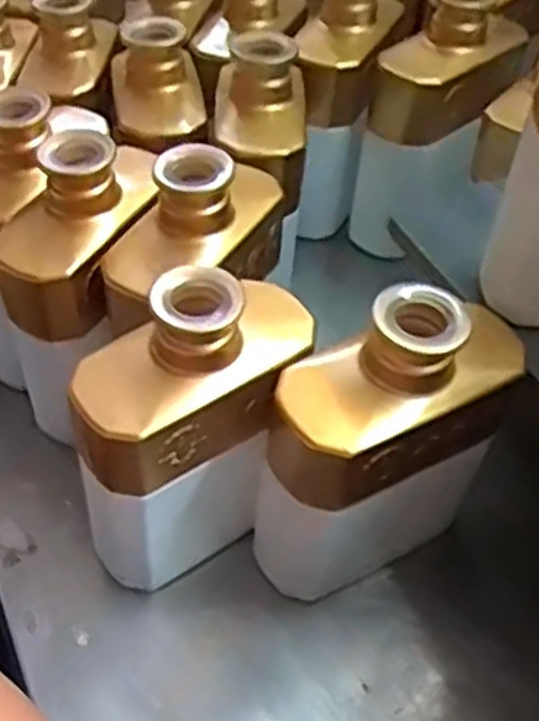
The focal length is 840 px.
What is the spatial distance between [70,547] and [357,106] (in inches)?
13.18

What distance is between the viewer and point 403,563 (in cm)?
44.8

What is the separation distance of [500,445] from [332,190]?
22.0 cm

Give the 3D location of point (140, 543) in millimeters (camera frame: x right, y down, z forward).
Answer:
(-61, 87, 392)

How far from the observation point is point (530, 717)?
1.315 ft

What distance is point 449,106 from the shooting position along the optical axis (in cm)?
54.2

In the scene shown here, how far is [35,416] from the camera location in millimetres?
486

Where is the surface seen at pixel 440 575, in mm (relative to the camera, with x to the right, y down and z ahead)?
(89, 113, 445)

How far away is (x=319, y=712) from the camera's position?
15.59 inches

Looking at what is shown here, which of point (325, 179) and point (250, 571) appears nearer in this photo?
point (250, 571)

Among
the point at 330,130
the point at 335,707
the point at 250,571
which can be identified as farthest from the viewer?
the point at 330,130

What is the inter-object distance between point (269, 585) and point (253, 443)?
9.8 centimetres

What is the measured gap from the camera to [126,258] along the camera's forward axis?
1.331ft

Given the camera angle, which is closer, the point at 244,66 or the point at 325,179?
the point at 244,66

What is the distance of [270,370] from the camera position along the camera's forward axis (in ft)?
1.179

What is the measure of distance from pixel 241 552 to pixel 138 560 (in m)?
0.066

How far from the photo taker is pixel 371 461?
1.133ft

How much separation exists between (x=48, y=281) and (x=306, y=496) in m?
0.157

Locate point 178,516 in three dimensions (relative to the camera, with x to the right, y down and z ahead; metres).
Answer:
(-0.044, 0.075, 0.395)

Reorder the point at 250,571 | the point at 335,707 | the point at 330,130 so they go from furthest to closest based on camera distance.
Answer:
1. the point at 330,130
2. the point at 250,571
3. the point at 335,707

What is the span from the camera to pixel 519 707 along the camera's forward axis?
0.403 m

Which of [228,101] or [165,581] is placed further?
[228,101]

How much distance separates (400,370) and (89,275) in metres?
0.156
